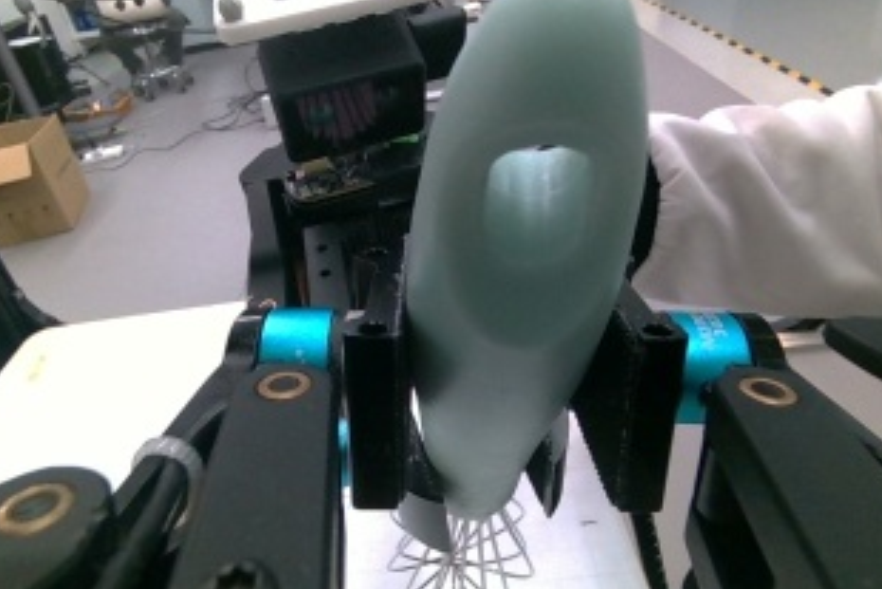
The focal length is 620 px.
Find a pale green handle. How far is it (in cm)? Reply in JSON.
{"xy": [524, 209], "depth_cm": 7.8}
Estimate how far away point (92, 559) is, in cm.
5.2
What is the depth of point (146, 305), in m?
1.872
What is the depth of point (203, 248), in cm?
214.4
